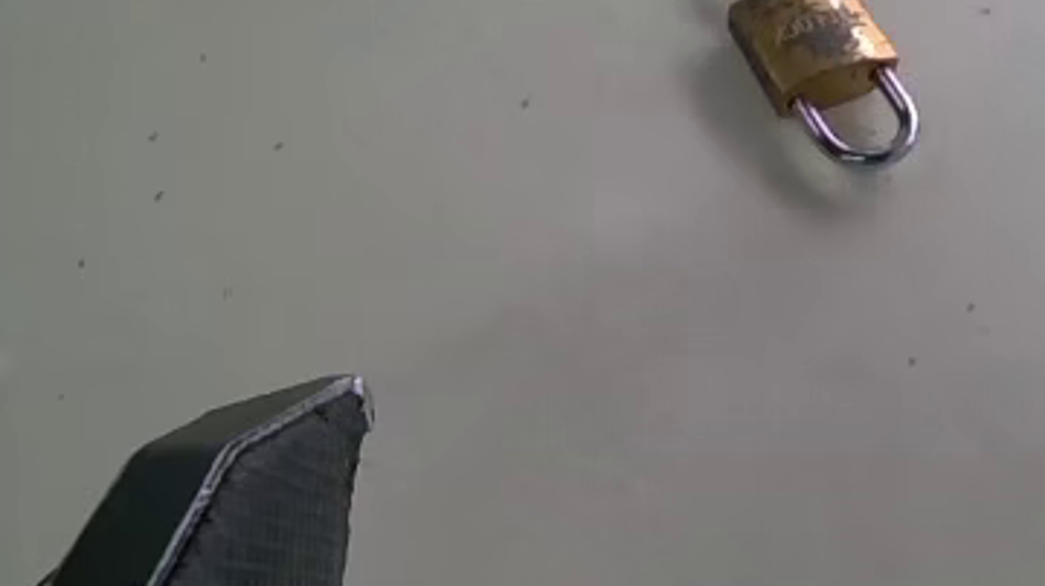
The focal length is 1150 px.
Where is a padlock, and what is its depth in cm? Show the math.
Position in the image: (814, 44)
Edge pixels: (775, 107), (886, 37)
Size in the image = √((886 − 775)² + (107 − 37)²) = 131 px
Real size ≈ 2.4 cm
Depth = focal length × real size ÷ size in the image = 1150 × 2.4 ÷ 131 = 21.1 cm
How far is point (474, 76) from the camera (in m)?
0.199
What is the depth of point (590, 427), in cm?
16.1
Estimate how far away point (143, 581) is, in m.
0.064
